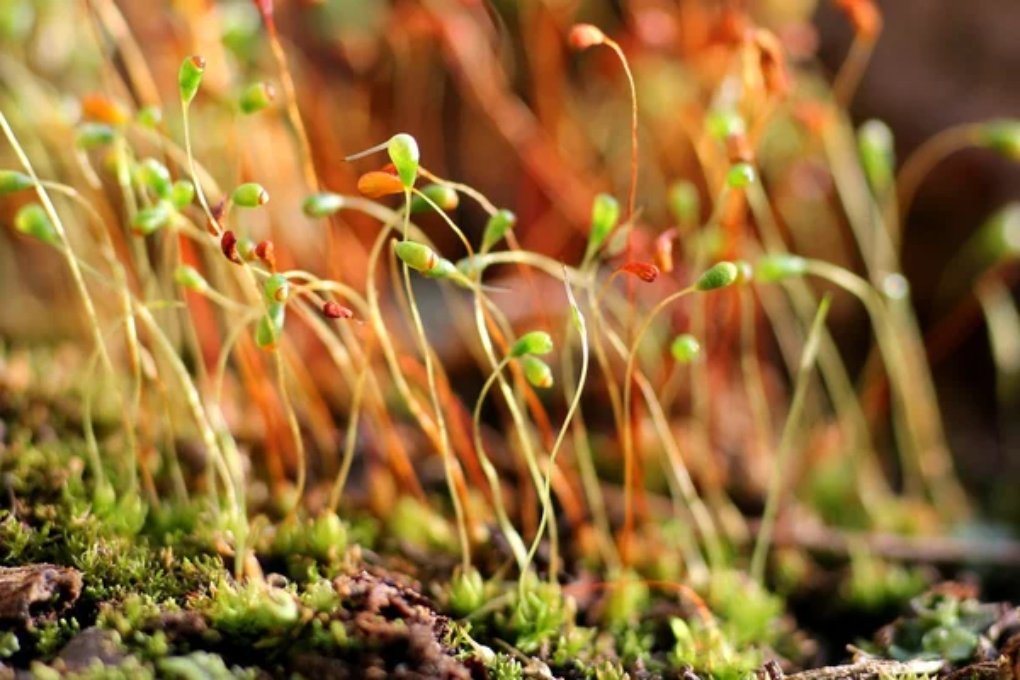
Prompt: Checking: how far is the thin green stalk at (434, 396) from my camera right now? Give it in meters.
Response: approx. 0.051m

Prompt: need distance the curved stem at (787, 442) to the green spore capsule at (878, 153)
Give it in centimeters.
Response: approx. 1.3cm

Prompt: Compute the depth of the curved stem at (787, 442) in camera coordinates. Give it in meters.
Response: approx. 0.064m

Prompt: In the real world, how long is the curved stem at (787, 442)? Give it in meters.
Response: approx. 0.011m

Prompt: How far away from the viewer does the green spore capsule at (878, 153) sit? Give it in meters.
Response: approx. 0.059m

